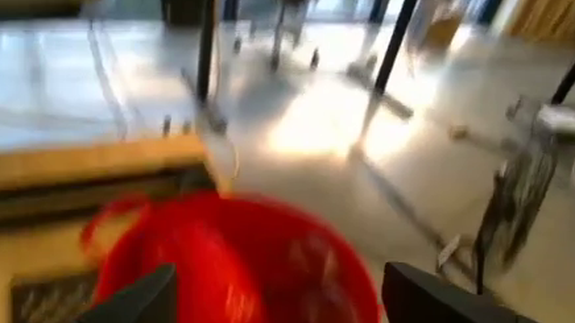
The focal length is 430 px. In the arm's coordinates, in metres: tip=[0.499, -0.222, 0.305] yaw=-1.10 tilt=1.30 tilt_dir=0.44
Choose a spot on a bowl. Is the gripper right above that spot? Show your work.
Bowl: at (240, 290)
Going straight down, the gripper lands: below the image
Offset right in the image ≈ -0.003 m
Offset up in the image ≈ 0.086 m
Image right, in the arm's axes = (cos(yaw), sin(yaw)) = (cos(-1.10), sin(-1.10)) = (0.454, -0.891)
Image up, in the arm's axes = (-sin(yaw), cos(yaw)) = (0.891, 0.454)
Move = offset right × image right + offset up × image up = -0.003 × (0.454, -0.891) + 0.086 × (0.891, 0.454) = (0.075, 0.042) m
Goal = tip + move = (0.499, -0.222) + (0.075, 0.042) = (0.574, -0.180) m
Length of the move = √(0.075² + 0.042²) = 0.086 m
Lined up (within 0.02 m)? 0.086 ≥ 0.02, so no
